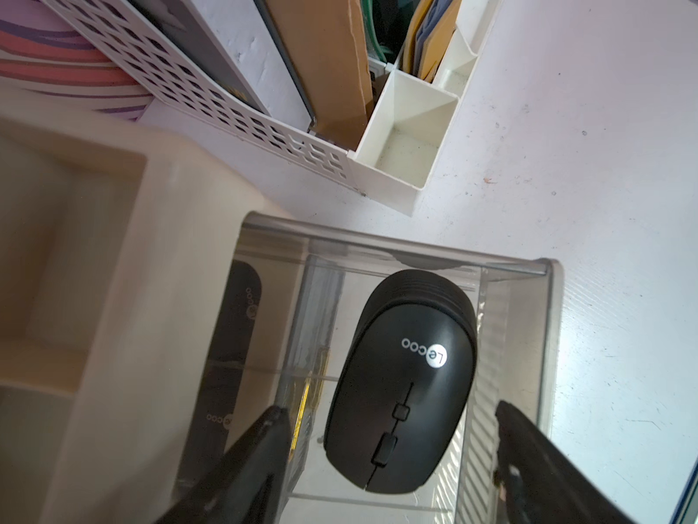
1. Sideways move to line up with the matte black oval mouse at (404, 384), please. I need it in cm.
0.6 cm right
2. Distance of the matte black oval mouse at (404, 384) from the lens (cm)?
11.1 cm
